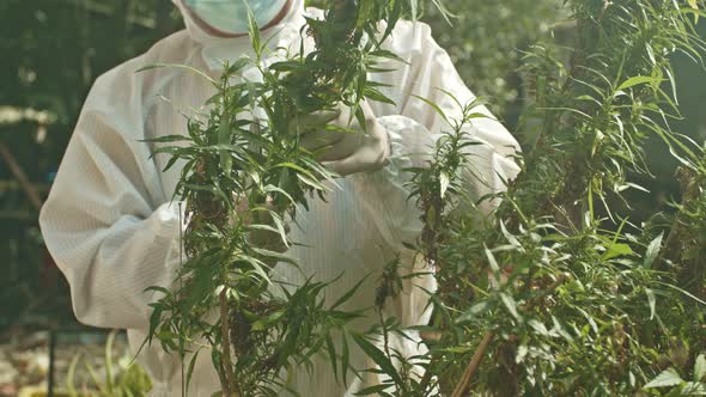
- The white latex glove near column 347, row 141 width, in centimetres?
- approx. 9.7 cm
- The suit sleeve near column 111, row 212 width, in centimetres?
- approx. 21.6 cm
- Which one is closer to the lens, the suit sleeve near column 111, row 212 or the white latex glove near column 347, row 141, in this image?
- the white latex glove
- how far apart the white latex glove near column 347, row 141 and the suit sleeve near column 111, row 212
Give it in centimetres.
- approx. 58.1 cm
